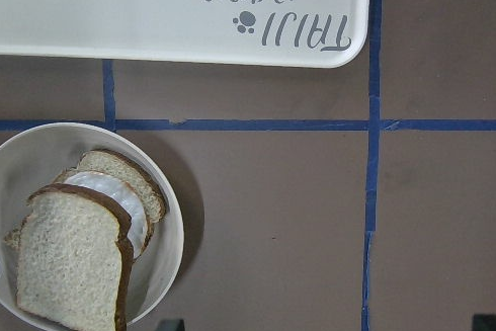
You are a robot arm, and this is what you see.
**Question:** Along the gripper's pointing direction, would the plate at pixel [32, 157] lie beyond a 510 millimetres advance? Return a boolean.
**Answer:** False

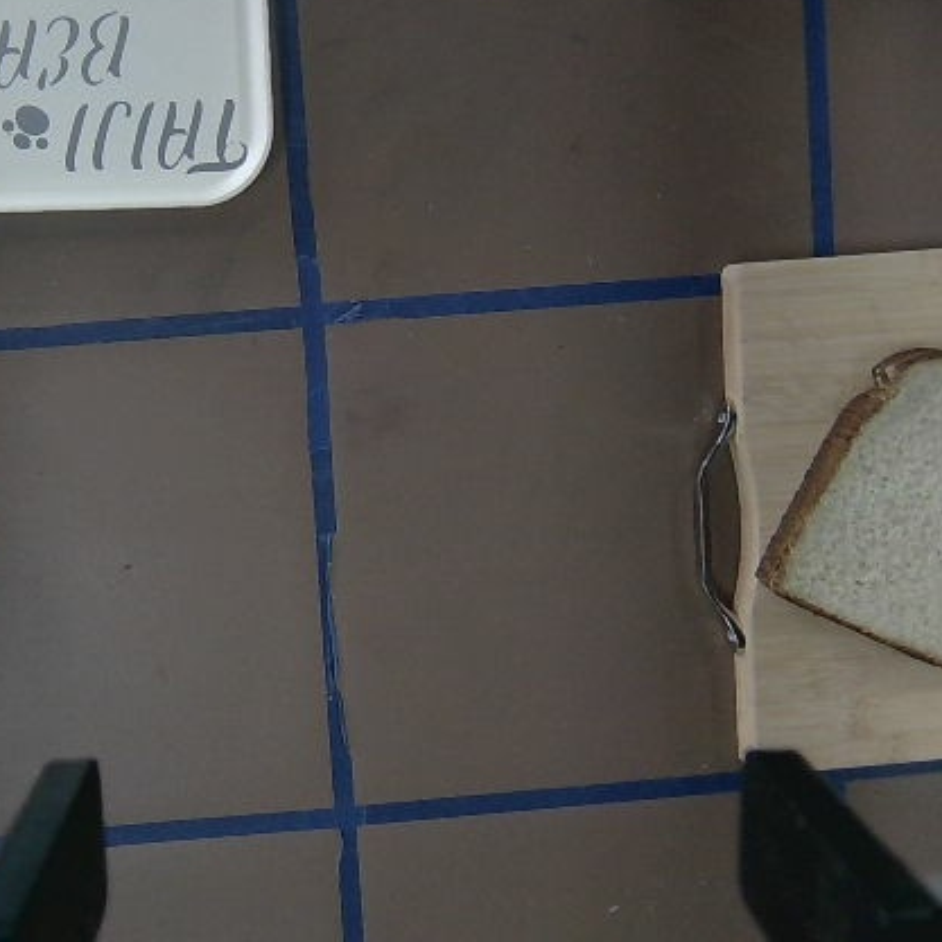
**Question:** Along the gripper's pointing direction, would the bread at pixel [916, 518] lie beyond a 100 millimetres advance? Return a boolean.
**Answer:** True

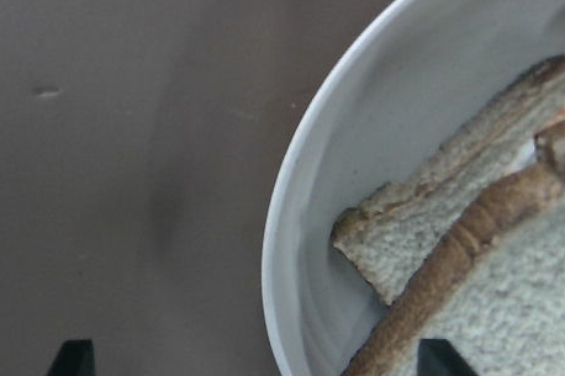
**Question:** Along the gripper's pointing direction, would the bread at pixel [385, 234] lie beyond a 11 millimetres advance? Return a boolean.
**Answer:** True

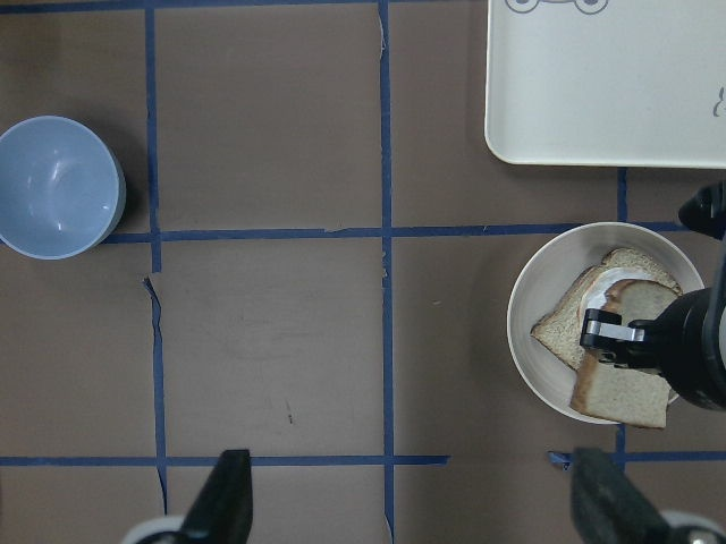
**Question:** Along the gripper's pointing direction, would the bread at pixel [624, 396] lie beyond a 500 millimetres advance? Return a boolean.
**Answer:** False

